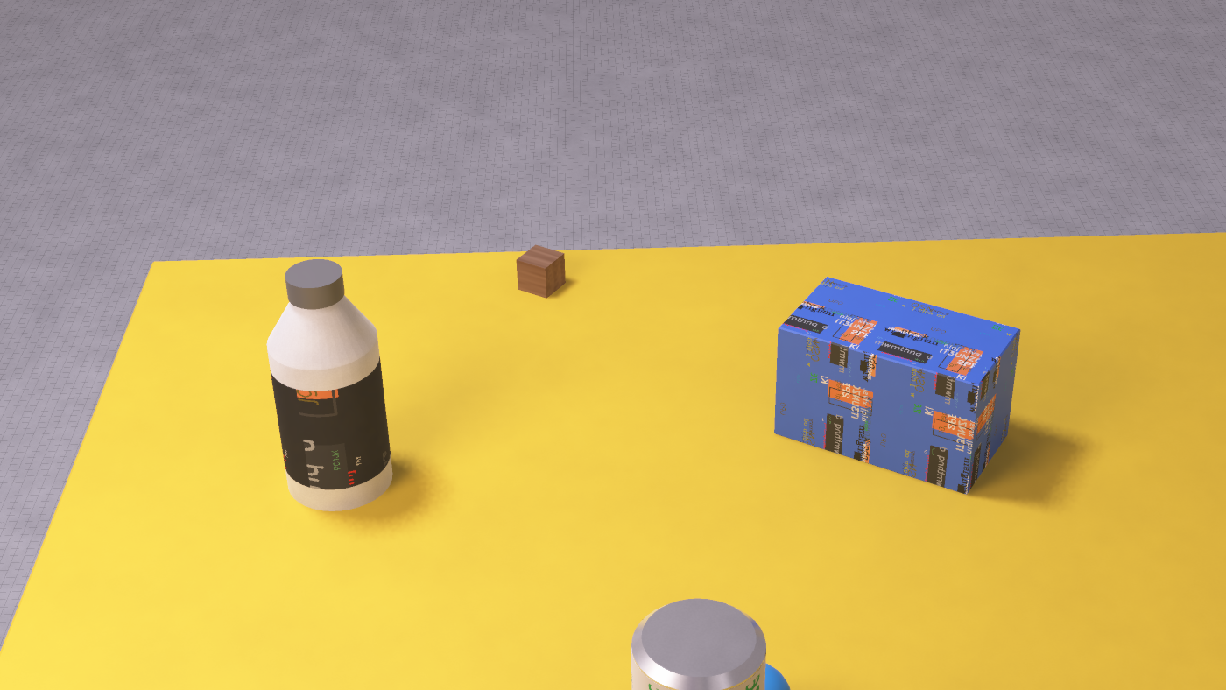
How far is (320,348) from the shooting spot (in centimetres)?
92.8

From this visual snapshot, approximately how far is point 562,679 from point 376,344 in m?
0.212

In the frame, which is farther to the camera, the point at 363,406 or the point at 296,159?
the point at 296,159

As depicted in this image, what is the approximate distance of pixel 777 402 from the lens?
3.342 ft

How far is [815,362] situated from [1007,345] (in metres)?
0.105

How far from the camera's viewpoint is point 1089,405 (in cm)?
105.0

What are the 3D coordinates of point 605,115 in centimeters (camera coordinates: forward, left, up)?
(283.1, 1.2, 36.8)

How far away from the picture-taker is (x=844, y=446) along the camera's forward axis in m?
1.008

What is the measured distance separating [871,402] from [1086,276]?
0.877 ft

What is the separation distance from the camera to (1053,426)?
103.3 centimetres

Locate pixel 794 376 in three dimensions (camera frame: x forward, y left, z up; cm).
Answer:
(100.2, -10.3, -1.8)

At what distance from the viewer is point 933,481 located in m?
0.988

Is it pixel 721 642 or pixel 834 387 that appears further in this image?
pixel 834 387

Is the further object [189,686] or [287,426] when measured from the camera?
[287,426]

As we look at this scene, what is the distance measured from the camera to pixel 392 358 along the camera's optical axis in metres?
1.107

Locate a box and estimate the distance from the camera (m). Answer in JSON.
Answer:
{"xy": [895, 383], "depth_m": 0.968}

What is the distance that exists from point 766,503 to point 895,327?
12.3 cm

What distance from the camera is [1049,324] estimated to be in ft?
3.692
